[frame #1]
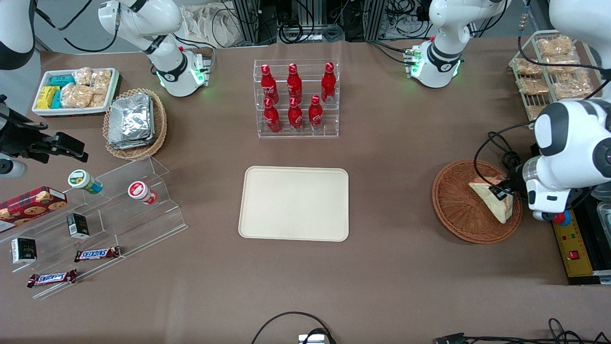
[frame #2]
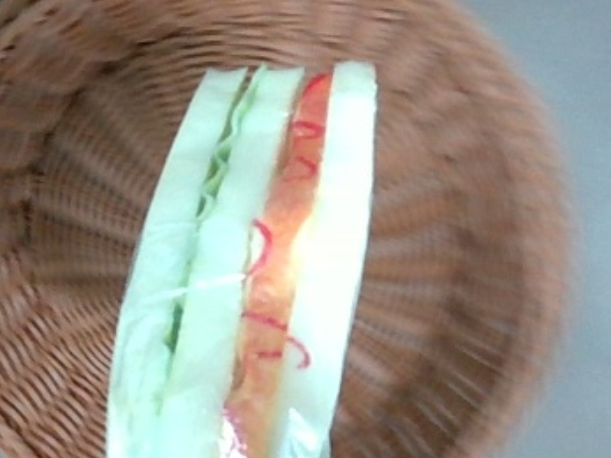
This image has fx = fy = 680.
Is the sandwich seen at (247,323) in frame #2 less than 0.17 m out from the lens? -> Yes
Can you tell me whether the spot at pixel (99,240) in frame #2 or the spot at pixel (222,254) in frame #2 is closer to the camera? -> spot at pixel (222,254) in frame #2
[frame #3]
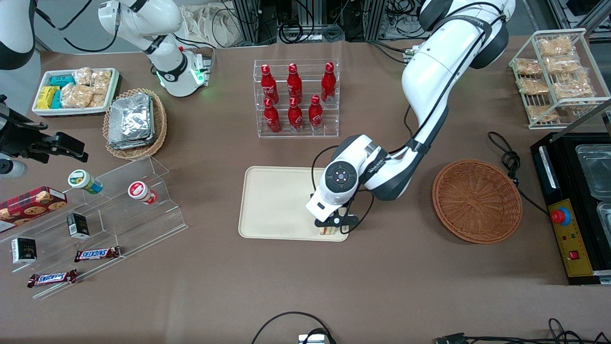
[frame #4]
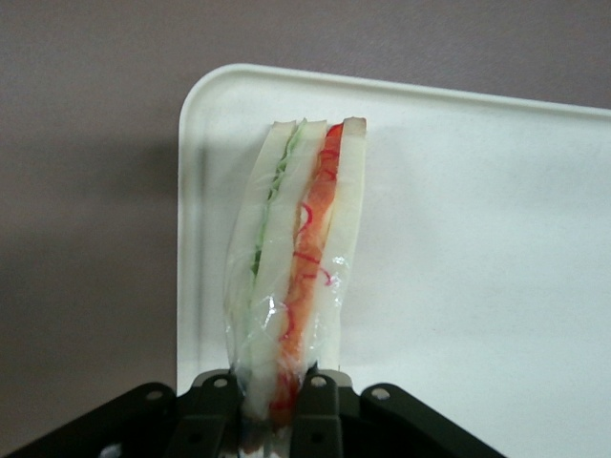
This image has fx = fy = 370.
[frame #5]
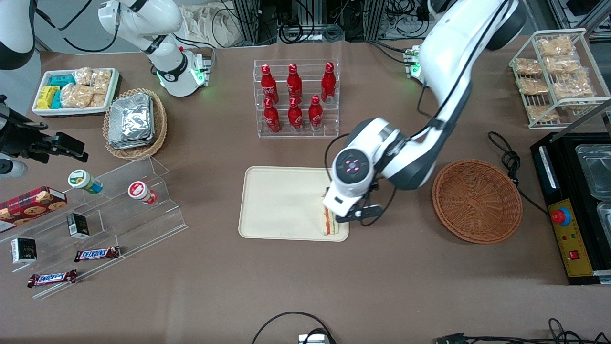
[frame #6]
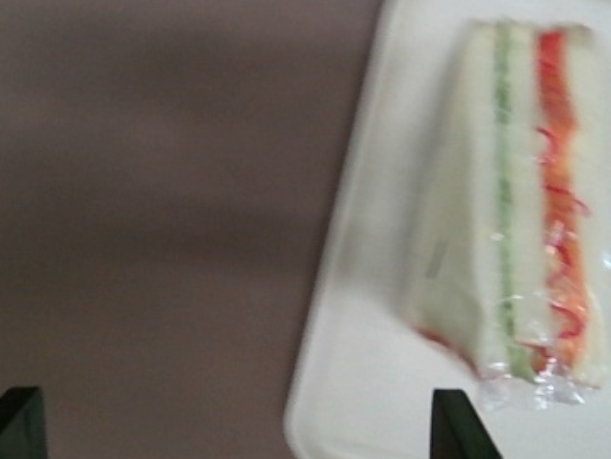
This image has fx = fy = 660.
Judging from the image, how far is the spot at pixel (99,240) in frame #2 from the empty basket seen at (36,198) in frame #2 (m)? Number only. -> 0.04
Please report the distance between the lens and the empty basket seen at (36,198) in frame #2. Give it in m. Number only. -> 0.34
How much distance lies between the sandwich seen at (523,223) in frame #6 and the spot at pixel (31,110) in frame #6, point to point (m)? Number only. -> 0.23
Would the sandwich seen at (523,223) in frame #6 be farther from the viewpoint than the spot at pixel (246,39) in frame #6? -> No
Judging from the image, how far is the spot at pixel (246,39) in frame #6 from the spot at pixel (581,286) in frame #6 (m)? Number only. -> 0.17
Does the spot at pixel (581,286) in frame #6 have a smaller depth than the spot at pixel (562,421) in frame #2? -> Yes
